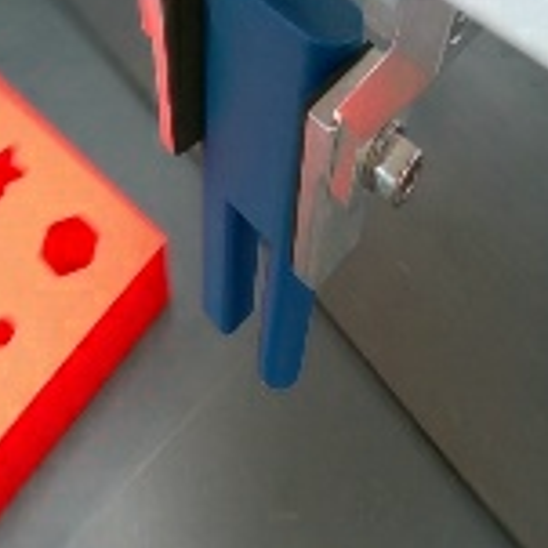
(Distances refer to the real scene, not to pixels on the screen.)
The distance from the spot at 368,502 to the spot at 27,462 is 20.1 centimetres.
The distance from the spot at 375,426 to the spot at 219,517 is 10.7 centimetres.
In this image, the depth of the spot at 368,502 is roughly 33.9 centimetres.
